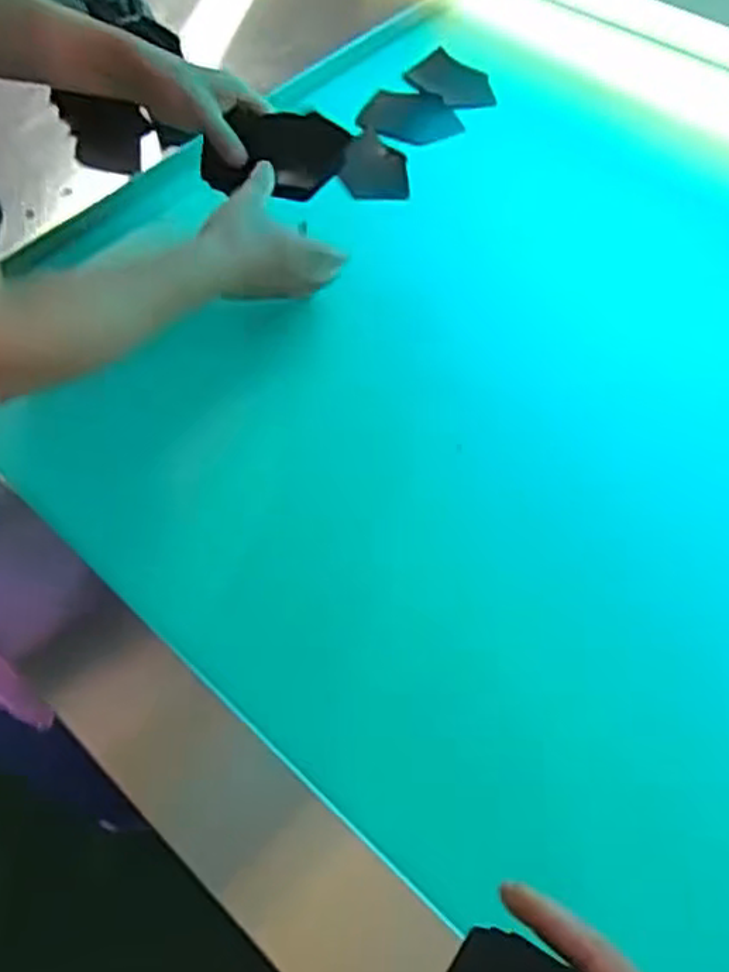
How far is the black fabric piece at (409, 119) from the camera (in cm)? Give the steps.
Edge pixels: (362, 109), (464, 129)
Real span ≈ 13.3 cm
Apparent span = √((464 - 362)² + (129 - 109)²) = 104 px
Focal length ≈ 820 px
Distance from the camera = focal length × real span / apparent span = 820 × 13.3 / 104 = 104.9 cm
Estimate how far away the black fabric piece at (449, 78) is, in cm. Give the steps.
Edge pixels: (417, 62), (492, 106)
Real span ≈ 11.4 cm
Apparent span = √((492 - 417)² + (106 - 62)²) = 87 px
Distance from the camera = focal length × real span / apparent span = 820 × 11.4 / 87 = 107.4 cm
